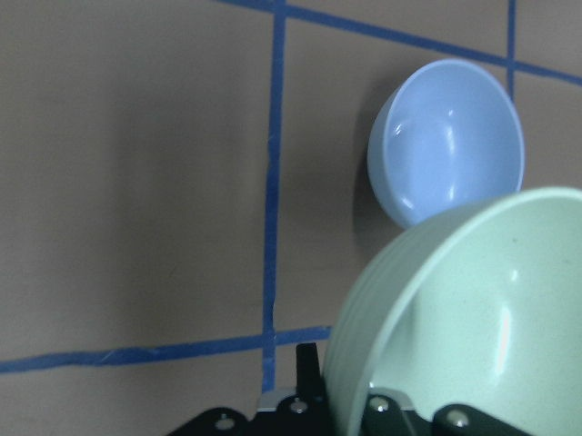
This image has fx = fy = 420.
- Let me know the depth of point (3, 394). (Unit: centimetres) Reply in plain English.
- Around 24.5 centimetres.
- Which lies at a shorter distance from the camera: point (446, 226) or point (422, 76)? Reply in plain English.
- Point (446, 226) is nearer the lens.
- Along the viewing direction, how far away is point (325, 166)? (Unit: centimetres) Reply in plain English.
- The depth is 32.9 centimetres.
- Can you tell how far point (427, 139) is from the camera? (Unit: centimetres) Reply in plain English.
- Close to 35.3 centimetres.
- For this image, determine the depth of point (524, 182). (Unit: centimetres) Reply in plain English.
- That's 41.8 centimetres.
